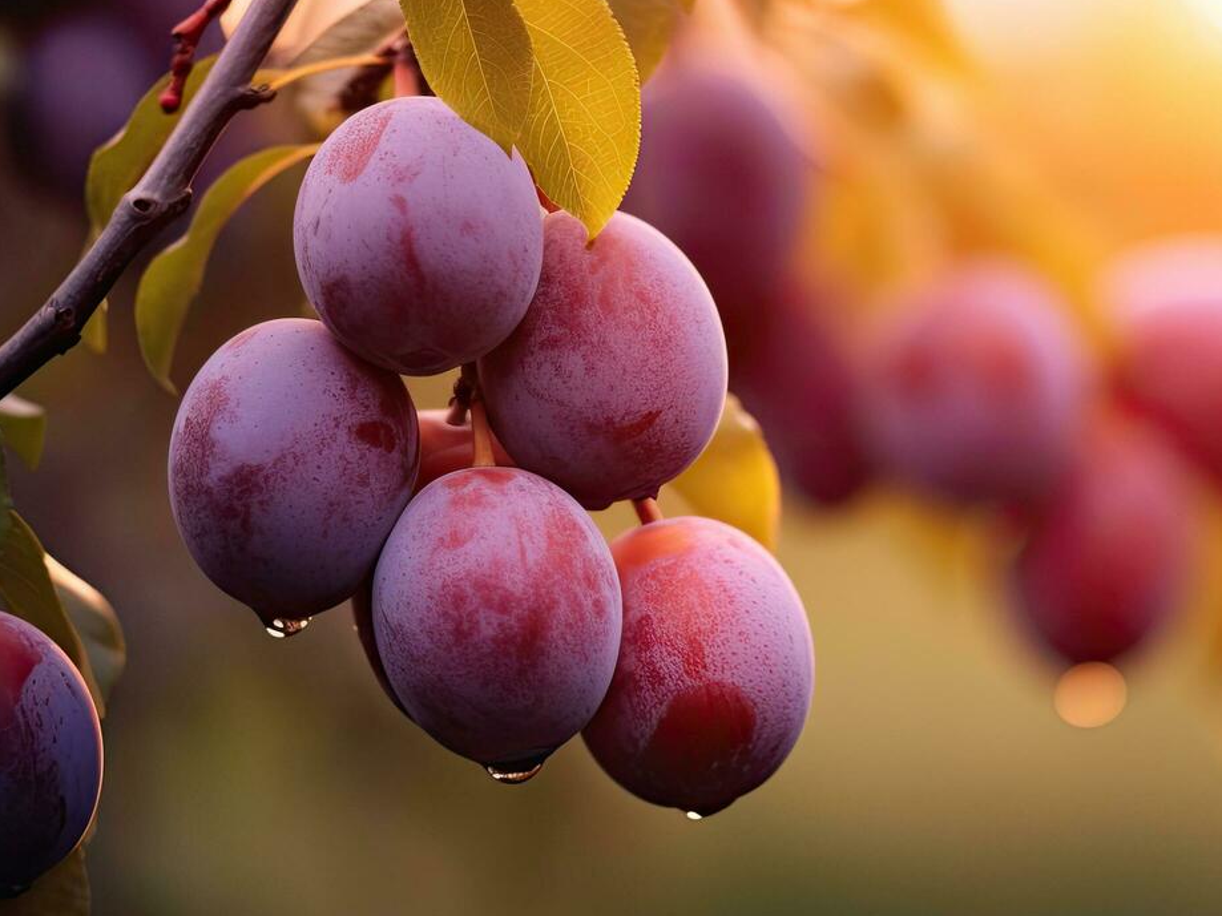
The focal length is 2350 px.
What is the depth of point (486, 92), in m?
0.370
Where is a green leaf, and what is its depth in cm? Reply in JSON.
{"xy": [576, 88], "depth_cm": 37.4}
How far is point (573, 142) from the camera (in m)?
0.373
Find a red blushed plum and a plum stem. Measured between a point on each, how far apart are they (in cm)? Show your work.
Red blushed plum: pixel (287, 467), depth ≈ 37.7 cm
Plum stem: pixel (196, 29), depth ≈ 40.5 cm
Offset across the image ≈ 7.8 cm
Depth offset = 40.5 − 37.7 = 2.8 cm
Distance = √(offset across the image² + depth offset²) = √(7.8² + 2.8²) = 8.3 cm
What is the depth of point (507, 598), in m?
0.375
